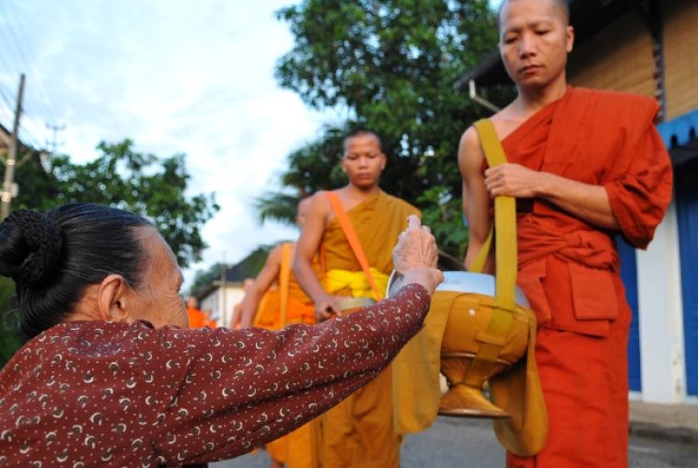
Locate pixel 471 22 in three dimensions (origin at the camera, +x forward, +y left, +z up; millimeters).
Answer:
(14594, -2446, 4206)

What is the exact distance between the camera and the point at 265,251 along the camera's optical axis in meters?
17.5

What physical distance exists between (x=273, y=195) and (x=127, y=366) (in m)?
16.7

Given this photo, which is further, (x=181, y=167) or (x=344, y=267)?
(x=181, y=167)

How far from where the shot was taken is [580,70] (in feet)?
35.2

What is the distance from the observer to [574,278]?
233cm

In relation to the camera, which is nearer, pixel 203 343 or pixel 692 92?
pixel 203 343

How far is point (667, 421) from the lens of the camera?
716cm

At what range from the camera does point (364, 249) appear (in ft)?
13.5

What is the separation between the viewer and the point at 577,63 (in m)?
10.8

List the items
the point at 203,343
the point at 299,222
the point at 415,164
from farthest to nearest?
the point at 415,164 → the point at 299,222 → the point at 203,343

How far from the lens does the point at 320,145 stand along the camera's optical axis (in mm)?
15211

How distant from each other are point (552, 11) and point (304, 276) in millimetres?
2048

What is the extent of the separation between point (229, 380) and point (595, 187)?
1.44 meters

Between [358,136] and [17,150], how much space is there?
21.0 meters

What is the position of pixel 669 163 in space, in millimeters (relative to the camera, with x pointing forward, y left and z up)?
(2428, -1062, 233)

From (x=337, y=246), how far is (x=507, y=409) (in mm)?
1967

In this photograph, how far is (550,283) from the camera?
93.4 inches

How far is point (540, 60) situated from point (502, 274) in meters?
0.78

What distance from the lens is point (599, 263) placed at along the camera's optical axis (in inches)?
93.7

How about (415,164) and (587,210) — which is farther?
(415,164)

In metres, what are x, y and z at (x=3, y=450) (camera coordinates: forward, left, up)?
(1.28, 0.60, -0.38)

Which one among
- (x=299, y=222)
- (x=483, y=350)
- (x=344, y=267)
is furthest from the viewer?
(x=299, y=222)
